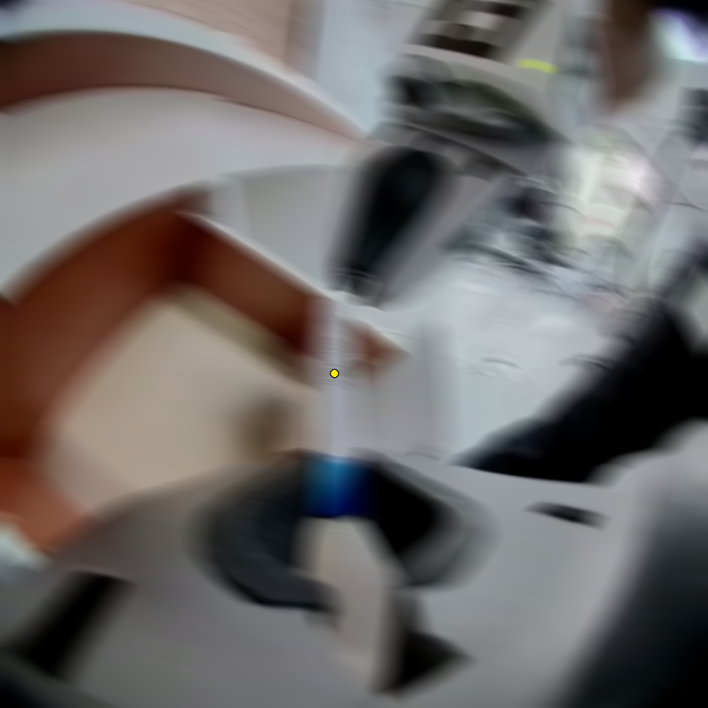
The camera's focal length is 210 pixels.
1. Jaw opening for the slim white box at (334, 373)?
approximately 2.2 cm
